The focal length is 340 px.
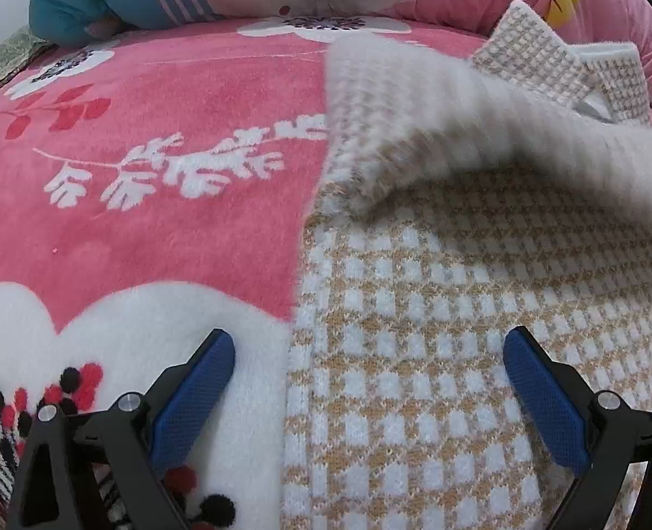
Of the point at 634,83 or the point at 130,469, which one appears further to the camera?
the point at 634,83

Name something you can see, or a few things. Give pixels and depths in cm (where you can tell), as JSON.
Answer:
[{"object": "pink blanket", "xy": [147, 197], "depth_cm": 14.8}, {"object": "sleeve", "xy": [559, 154]}]

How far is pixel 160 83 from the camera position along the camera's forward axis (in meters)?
0.237

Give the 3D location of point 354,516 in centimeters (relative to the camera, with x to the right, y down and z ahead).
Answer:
(0.5, 6.9, 7.4)

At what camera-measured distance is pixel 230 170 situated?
16.2 cm

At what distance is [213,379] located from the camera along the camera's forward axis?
0.302ft

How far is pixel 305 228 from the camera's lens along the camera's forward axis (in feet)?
0.436

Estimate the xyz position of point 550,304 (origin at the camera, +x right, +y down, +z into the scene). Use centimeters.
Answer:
(8.9, 1.8, 11.3)

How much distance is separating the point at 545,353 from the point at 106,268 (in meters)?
0.164

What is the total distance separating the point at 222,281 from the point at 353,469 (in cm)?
7.8

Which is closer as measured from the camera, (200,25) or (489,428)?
(489,428)

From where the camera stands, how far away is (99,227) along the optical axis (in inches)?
5.34

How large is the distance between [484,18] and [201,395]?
62.2 cm

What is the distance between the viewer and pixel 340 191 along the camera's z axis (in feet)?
0.440

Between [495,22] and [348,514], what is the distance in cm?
64.1

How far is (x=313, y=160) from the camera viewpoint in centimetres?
16.8

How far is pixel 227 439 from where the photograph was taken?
0.285 ft

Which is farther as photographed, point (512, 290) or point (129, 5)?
point (129, 5)
